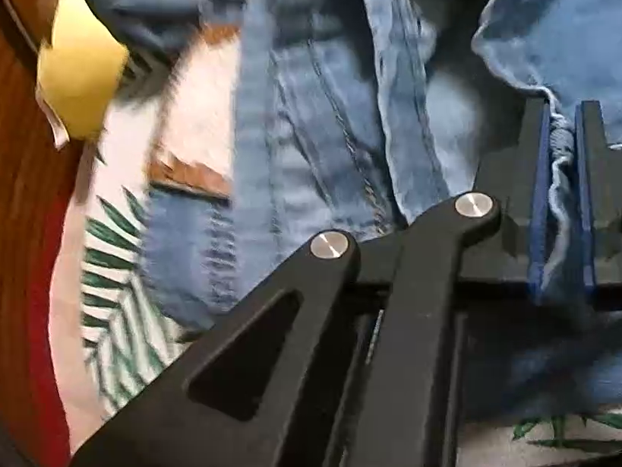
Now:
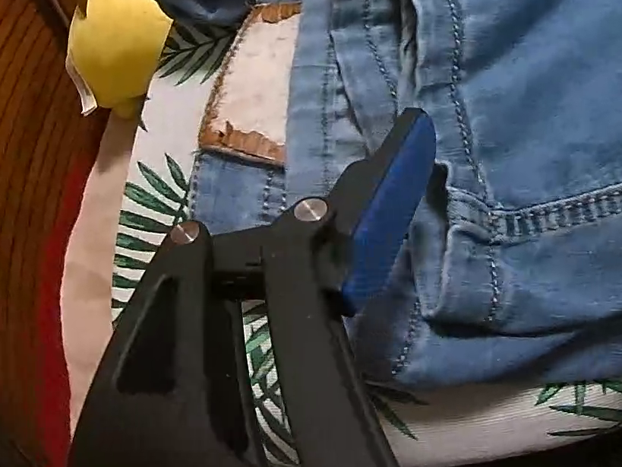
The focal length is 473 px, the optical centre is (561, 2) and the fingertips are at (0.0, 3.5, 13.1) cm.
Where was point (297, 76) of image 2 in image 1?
[239, 102]
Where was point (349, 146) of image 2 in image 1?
[296, 174]
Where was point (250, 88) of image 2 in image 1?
[193, 117]
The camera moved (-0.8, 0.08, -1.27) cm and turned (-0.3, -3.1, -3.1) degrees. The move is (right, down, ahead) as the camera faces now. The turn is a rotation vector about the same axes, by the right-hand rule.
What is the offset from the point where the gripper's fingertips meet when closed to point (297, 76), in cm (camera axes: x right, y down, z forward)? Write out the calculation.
Same point in image 1: (239, 102)
Lens distortion: too large to triangulate
Depth ≈ 14.2 cm
Right of the camera ≈ -9.0 cm
Down from the camera ≈ 2.5 cm
From the fingertips = (right, down, depth) - fingertips = (-9.0, 2.5, 14.2) - (0.0, 3.5, 13.1) = (-9.0, -1.0, 1.1) cm
Would closing now pinch that exact spot? no
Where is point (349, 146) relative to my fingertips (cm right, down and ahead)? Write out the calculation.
Same point in image 1: (296, 174)
Lens distortion: too large to triangulate
Depth ≈ 13.3 cm
Right of the camera ≈ -6.6 cm
Down from the camera ≈ 4.5 cm
From the fingertips = (right, down, depth) - fingertips = (-6.6, 4.5, 13.3) - (0.0, 3.5, 13.1) = (-6.6, 1.0, 0.2) cm
Would closing now pinch that exact spot? no
